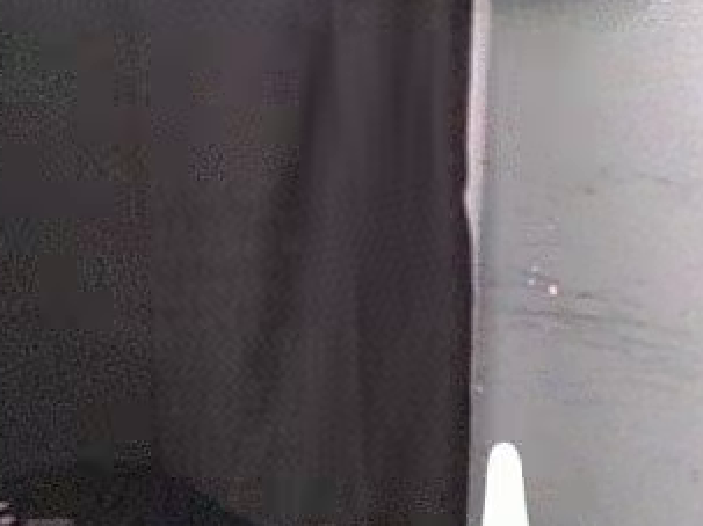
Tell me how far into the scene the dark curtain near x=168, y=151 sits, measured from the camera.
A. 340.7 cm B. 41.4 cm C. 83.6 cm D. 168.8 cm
C
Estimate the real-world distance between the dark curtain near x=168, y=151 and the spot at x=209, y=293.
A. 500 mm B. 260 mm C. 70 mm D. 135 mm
D
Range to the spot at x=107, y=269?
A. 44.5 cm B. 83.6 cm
B
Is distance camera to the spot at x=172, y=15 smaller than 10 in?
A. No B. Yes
A
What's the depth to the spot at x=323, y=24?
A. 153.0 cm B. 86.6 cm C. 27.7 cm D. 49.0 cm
B
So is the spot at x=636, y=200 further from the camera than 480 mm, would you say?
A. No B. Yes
B
